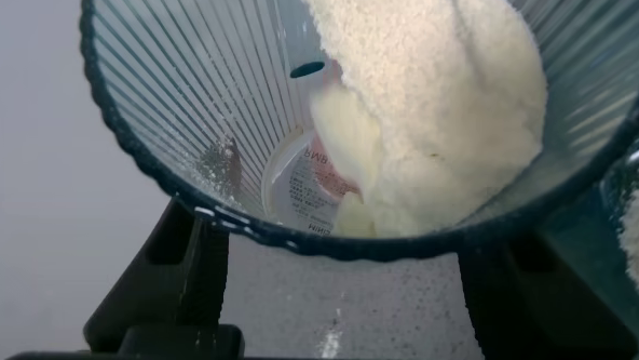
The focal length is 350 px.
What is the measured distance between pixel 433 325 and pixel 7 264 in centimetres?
61.1

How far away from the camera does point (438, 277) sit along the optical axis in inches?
12.01

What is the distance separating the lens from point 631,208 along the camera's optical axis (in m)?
0.22

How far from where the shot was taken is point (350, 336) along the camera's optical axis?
356 mm

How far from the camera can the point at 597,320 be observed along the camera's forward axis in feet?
0.23

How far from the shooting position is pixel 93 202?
1.731ft

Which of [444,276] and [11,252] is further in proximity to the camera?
[11,252]

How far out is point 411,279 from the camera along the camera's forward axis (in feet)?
1.06

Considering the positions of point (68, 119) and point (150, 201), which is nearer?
point (68, 119)

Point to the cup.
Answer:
(185, 88)

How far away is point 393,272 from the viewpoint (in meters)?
0.34

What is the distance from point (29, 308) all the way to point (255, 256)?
0.39 meters

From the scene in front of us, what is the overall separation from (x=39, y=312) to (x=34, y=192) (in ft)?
0.73

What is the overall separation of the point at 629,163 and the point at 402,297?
0.20 meters

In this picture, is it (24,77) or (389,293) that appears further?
(24,77)

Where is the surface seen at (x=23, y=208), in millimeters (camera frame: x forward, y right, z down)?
(491, -433, 41)

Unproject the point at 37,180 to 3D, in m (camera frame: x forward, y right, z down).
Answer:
(0.482, -0.405, 0.000)

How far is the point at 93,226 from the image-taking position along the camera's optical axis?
0.54 m
